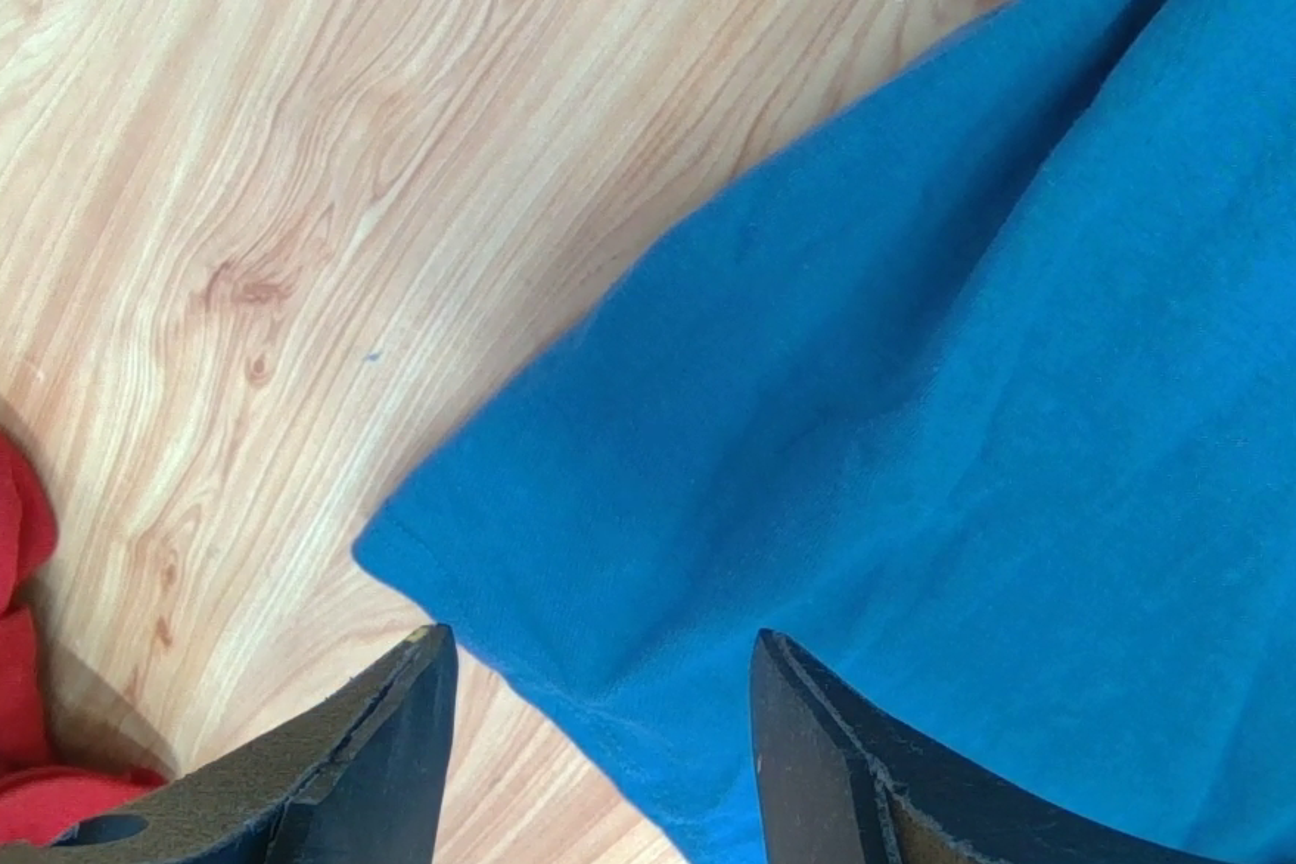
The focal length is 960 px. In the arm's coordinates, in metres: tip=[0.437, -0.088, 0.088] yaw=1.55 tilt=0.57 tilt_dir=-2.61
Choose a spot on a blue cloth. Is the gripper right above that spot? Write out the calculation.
Blue cloth: pixel (1043, 410)
Spot straight below the gripper: (701, 518)
Error right in the image ≈ 0.063 m
Error up in the image ≈ 0.029 m
Image right, in the arm's axes = (cos(yaw), sin(yaw)) = (cos(1.55), sin(1.55)) = (0.021, 1.000)
Image up, in the arm's axes = (-sin(yaw), cos(yaw)) = (-1.000, 0.021)
Move = error right · image right + error up · image up = 0.063 · (0.021, 1.000) + 0.029 · (-1.000, 0.021) = (-0.028, 0.064) m
Target = tip + move = (0.437, -0.088) + (-0.028, 0.064) = (0.409, -0.024) m
Length of the move = √((-0.028)² + 0.064²) = 0.070 m
Lined up (within 0.02 m)? 0.070 ≥ 0.02, so no
